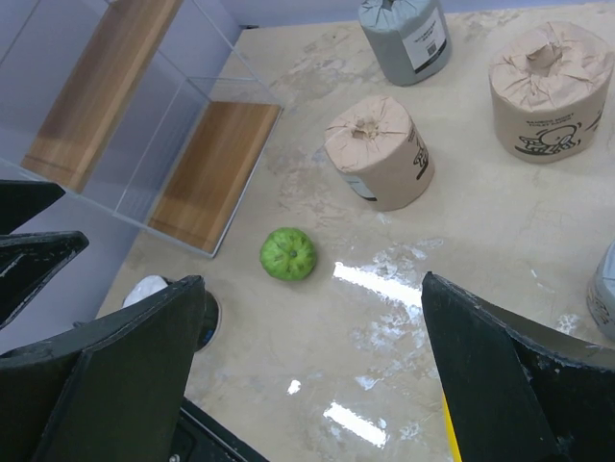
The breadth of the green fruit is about 0.073m.
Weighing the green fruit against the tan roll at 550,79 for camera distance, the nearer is the tan roll.
